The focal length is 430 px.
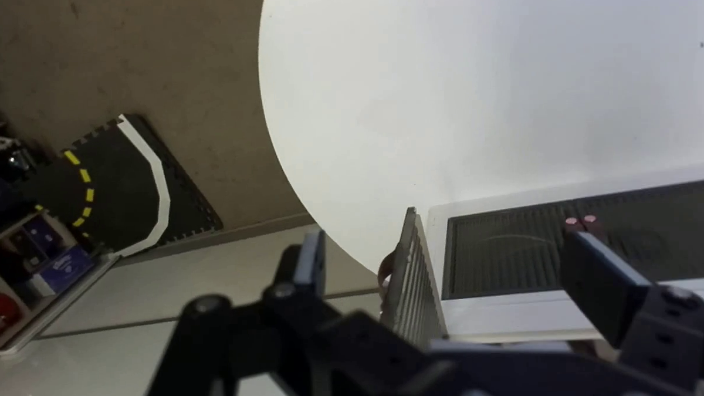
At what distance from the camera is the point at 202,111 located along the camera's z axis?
1735 millimetres

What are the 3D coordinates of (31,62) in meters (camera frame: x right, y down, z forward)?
(-1.346, -0.570, 1.839)

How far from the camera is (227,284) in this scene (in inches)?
66.32

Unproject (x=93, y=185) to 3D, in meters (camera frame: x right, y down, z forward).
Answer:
(-1.216, -0.061, 2.053)

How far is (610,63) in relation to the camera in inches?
23.98

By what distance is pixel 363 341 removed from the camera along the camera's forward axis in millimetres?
89

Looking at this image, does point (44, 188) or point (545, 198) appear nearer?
point (545, 198)

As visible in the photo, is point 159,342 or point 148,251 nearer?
point 159,342

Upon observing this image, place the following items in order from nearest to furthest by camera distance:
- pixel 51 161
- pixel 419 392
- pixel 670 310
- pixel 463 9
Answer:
pixel 419 392 < pixel 670 310 < pixel 463 9 < pixel 51 161

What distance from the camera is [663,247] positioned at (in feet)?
1.752

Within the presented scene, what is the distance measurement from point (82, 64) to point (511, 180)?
1793mm

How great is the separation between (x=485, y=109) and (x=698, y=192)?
319mm

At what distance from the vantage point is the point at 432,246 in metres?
0.716

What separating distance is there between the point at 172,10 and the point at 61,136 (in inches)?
36.30

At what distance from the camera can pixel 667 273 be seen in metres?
0.498

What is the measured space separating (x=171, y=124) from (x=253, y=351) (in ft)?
6.168

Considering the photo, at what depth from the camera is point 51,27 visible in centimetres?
172.5

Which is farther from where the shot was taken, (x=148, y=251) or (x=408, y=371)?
(x=148, y=251)

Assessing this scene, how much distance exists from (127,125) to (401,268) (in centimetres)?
180.6

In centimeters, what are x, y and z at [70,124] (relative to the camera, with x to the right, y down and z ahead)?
(-126.0, -32.9, 195.8)

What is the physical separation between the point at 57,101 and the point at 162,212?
644 millimetres

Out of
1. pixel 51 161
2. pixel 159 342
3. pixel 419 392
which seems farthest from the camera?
pixel 51 161

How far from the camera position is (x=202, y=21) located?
153.9cm
